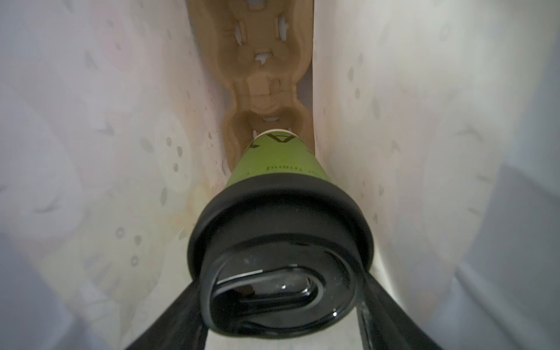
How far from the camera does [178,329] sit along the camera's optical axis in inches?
2.92

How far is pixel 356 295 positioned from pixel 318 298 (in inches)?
0.64

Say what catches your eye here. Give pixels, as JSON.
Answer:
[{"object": "carrier tray", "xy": [266, 60]}, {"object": "takeout coffee", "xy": [279, 164]}]

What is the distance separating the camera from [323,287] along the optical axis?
0.08 metres

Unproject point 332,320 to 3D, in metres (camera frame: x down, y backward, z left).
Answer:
(0.065, -0.090, -0.022)

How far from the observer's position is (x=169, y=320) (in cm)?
7.1

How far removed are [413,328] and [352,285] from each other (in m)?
0.02

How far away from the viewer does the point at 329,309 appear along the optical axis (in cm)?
8.6

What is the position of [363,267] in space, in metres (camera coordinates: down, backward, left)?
(0.037, -0.079, -0.032)

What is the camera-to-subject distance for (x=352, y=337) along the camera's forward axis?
17.0 centimetres

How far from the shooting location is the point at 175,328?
72 mm

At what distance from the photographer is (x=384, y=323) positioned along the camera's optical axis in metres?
0.07

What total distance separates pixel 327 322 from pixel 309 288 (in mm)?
22

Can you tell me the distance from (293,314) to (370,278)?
0.04 metres

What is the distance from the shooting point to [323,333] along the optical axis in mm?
178
